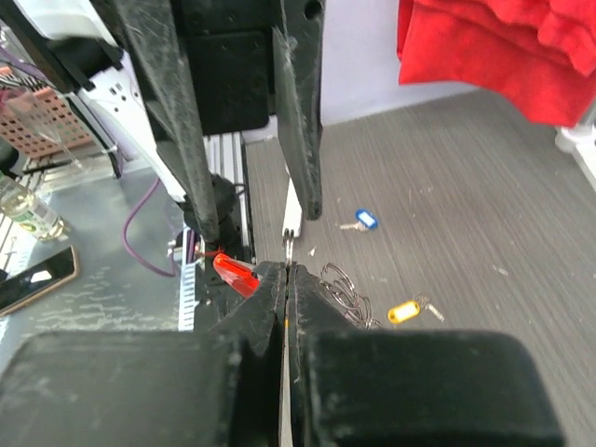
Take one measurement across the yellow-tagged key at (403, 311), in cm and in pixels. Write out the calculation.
Real size ≈ 5.0 cm
Edge pixels: (388, 319), (419, 305)
Size in the image = sqrt((419 - 388)^2 + (319 - 305)^2) = 34 px
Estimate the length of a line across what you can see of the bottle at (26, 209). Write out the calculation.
Real size ≈ 6.2 cm
Edge pixels: (16, 223), (36, 196)
Size in the image = sqrt((36 - 16)^2 + (223 - 196)^2) = 34 px
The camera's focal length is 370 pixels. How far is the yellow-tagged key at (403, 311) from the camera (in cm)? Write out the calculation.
Depth = focal length * real size / size in the image = 370 * 5.0 / 34 = 54.4 cm
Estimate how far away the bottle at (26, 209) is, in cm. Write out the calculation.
Depth = focal length * real size / size in the image = 370 * 6.2 / 34 = 67.5 cm
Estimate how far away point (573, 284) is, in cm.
51.6
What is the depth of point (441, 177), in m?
0.673
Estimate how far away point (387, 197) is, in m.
0.669
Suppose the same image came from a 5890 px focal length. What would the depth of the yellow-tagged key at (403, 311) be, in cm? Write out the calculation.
Depth = focal length * real size / size in the image = 5890 * 5.0 / 34 = 866.2 cm
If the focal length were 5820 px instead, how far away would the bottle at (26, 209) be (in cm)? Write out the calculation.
Depth = focal length * real size / size in the image = 5820 * 6.2 / 34 = 1061.3 cm
